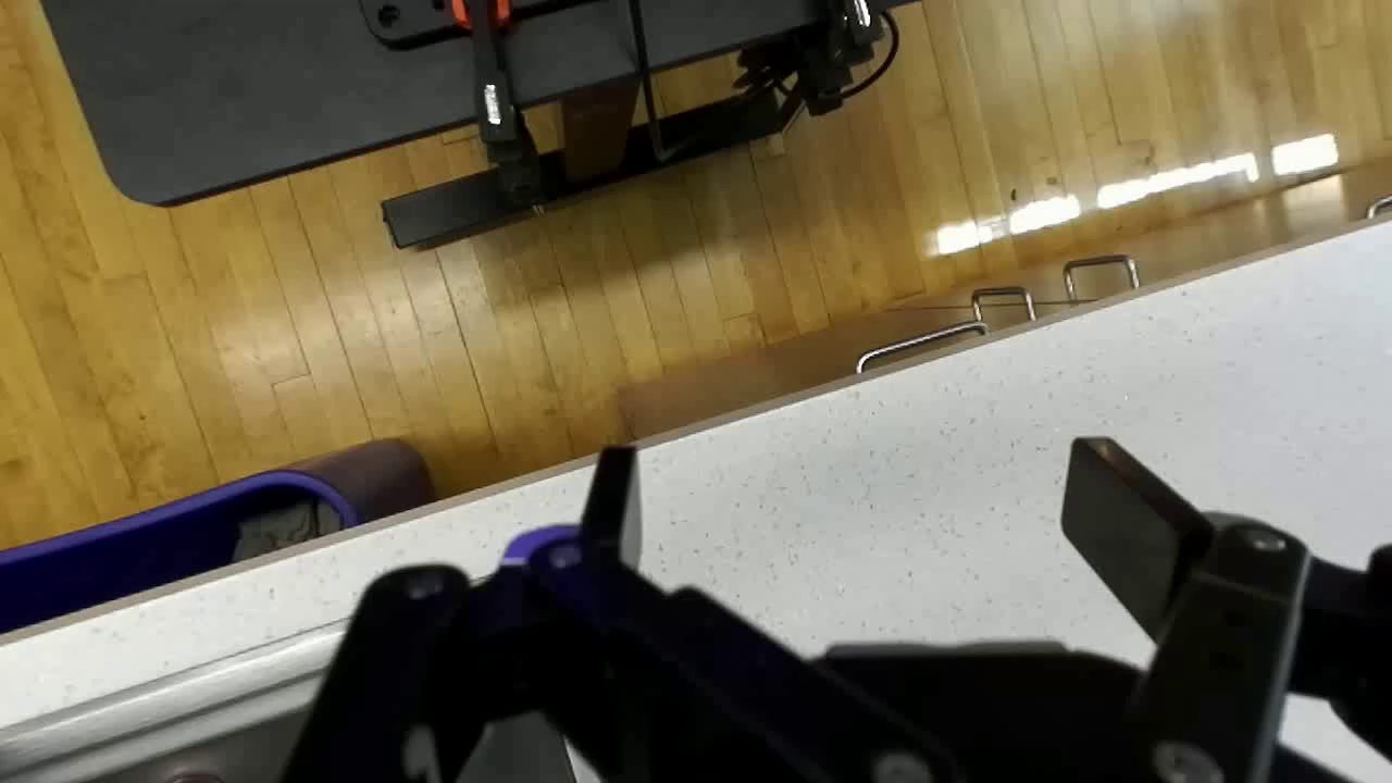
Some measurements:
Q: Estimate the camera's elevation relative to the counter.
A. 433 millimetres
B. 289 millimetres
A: A
